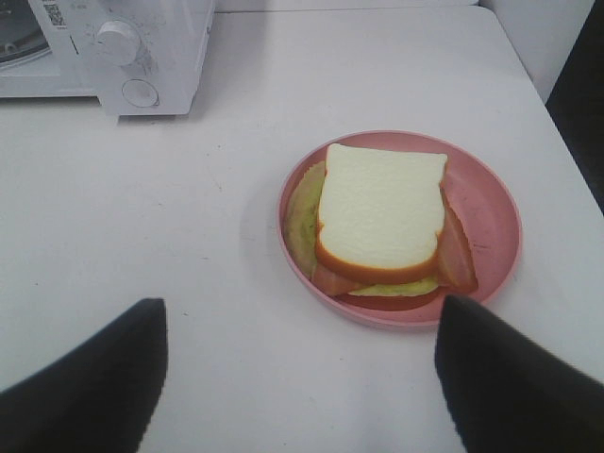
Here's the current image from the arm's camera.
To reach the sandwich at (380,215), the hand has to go right.
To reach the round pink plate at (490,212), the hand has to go right.
